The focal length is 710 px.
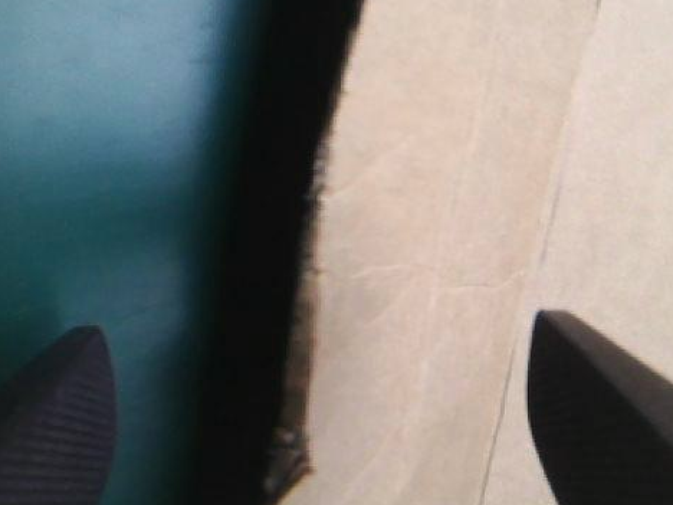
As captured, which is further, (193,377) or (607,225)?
(607,225)

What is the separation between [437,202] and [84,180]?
0.294 feet

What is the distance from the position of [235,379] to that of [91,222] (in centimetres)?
5.1

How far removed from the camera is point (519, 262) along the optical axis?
0.686ft

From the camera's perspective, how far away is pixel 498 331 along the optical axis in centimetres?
21.7

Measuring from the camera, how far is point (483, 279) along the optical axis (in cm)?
20.3

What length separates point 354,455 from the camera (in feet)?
0.637

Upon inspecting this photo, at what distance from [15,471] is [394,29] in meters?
0.117

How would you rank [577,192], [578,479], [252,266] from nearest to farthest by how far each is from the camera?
[578,479] → [252,266] → [577,192]

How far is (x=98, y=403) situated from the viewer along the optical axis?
11.3 centimetres

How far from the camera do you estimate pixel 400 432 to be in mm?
202

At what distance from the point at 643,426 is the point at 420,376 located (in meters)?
0.115

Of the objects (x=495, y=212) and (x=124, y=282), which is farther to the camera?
(x=495, y=212)

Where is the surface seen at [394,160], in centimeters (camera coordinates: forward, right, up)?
(16.9, 1.4, 2.2)

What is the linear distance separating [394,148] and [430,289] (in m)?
0.043

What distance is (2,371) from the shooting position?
131mm

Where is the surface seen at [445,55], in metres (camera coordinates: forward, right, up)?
(0.168, 0.026, 0.047)

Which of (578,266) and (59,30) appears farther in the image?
(578,266)

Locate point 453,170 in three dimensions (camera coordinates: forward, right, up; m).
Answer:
(0.182, 0.030, 0.021)

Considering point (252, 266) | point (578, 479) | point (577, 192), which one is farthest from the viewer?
point (577, 192)

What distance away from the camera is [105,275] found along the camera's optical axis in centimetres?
13.7

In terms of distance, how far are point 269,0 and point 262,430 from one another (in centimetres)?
9.8

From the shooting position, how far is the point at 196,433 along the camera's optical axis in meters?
0.161
